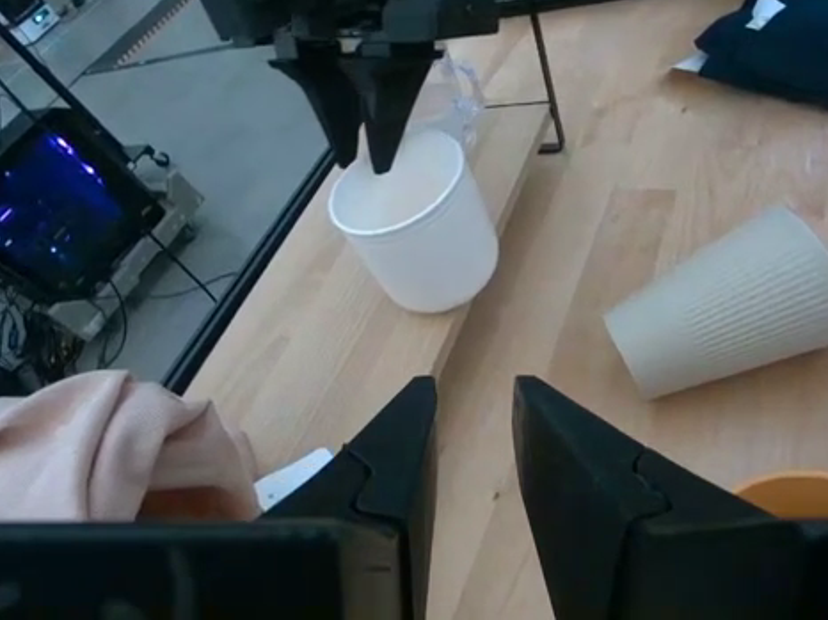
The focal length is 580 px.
1. right shift needed to reach the ribbed beige cup at <752, 306>?
Yes
2. right shift needed to reach the orange cup at <793, 494>?
Yes
3. What distance along the pointing axis separates the jaws from the ribbed beige cup at <752, 306> in millimeters? Roughly is fine. Digits only.
171
4. Along the approach axis only, how far from the fingertips to the orange cup at <793, 494> in millimeters? Roughly is fine. Digits only.
71
